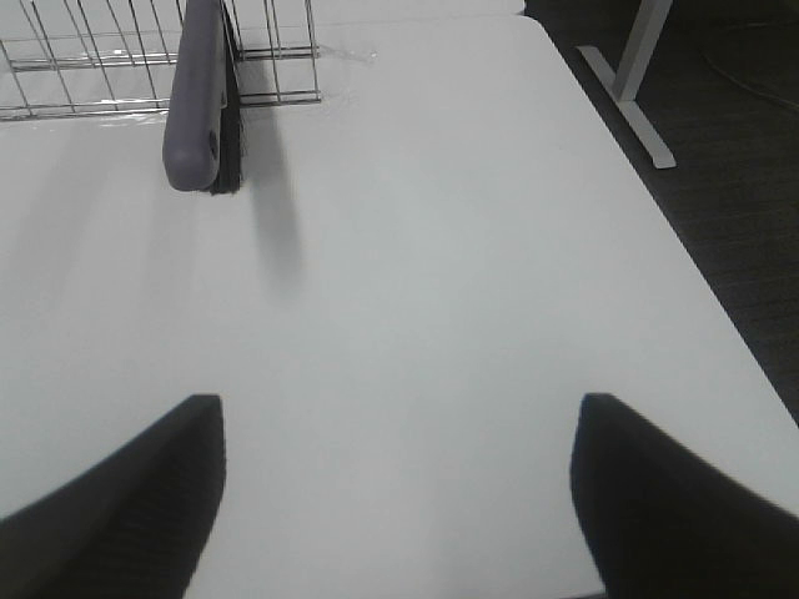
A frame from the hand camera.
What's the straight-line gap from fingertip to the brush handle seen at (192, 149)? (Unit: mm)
About 259 millimeters.
